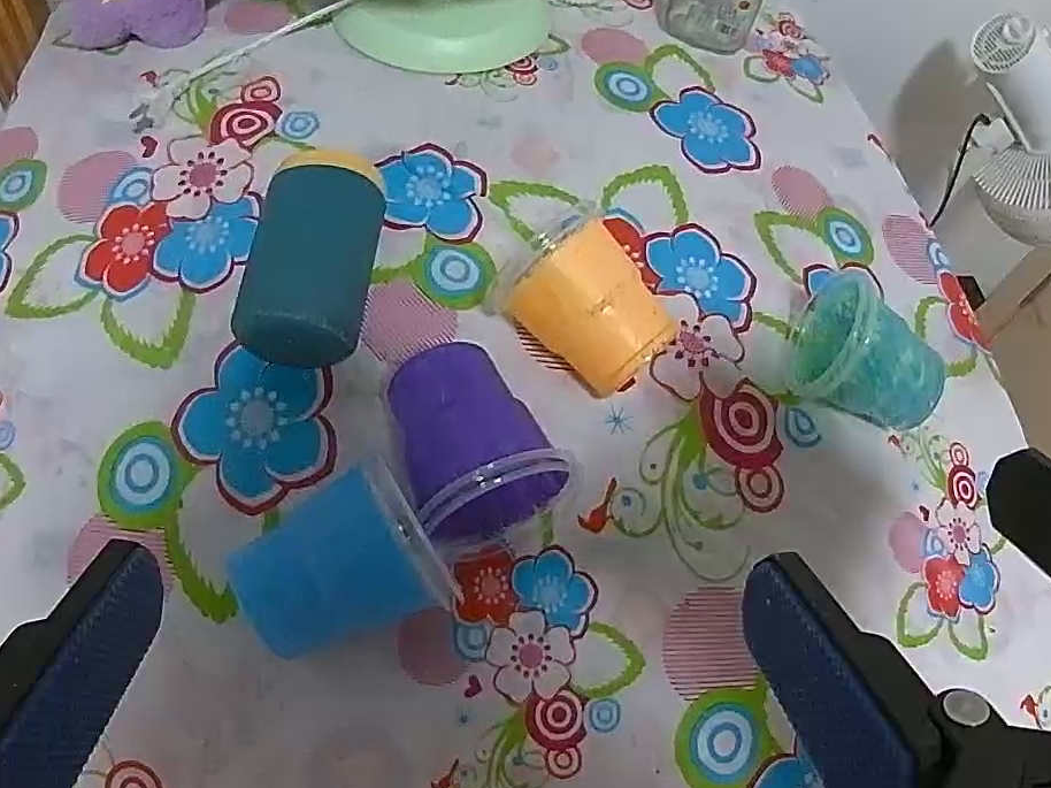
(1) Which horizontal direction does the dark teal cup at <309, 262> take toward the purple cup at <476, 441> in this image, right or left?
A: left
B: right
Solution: B
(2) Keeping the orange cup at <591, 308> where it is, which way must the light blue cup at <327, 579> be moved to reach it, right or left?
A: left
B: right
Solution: B
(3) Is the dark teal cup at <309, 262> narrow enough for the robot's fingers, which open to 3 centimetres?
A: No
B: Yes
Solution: A
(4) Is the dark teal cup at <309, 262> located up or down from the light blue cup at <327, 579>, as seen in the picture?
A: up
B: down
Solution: A
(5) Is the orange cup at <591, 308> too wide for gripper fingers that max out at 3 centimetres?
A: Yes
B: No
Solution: A
